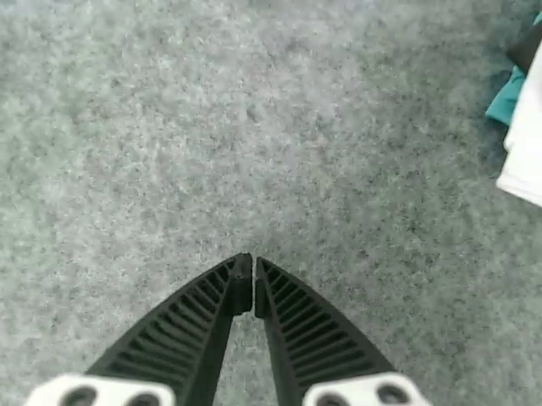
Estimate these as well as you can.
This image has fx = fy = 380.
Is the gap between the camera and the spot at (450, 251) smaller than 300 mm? yes
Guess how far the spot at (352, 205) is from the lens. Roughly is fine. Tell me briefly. Somewhere near 142 mm.
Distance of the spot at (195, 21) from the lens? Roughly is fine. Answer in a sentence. That's 150 mm.
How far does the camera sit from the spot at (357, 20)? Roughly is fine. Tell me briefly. Roughly 149 mm.
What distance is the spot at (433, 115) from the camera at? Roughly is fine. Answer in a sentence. The spot at (433, 115) sits about 145 mm away.
